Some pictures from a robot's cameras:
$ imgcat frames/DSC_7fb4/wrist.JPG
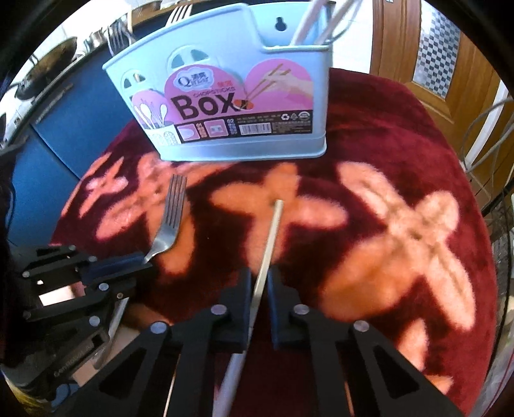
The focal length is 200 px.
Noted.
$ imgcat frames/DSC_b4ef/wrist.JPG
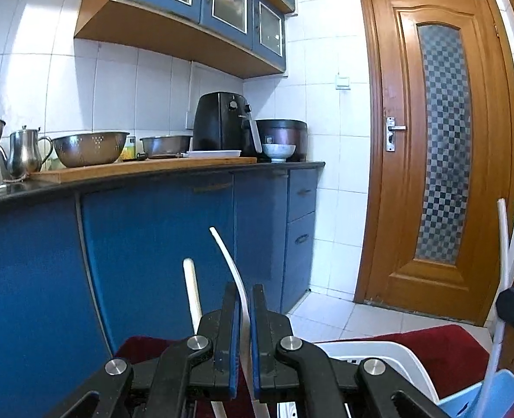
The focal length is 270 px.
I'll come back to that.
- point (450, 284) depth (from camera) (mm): 1128
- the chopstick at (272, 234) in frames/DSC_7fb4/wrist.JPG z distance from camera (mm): 131
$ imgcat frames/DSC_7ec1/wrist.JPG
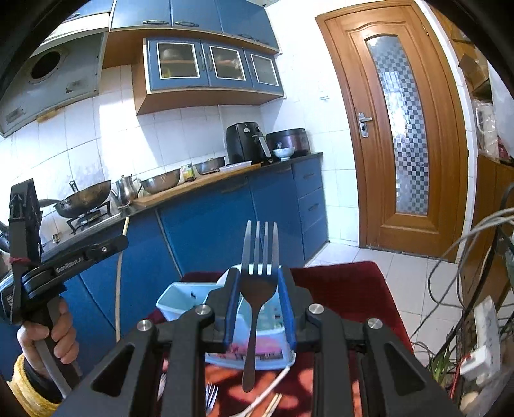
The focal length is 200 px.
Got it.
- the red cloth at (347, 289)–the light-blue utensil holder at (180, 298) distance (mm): 342
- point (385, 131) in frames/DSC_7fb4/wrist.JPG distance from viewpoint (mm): 178
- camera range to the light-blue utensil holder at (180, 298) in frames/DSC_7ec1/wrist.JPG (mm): 297
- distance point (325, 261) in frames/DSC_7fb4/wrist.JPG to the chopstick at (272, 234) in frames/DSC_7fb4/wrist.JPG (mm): 39
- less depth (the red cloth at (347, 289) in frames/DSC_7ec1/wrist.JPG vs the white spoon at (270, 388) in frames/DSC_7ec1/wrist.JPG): white spoon
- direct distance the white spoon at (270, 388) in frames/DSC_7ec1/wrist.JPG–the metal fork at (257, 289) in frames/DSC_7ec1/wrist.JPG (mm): 216
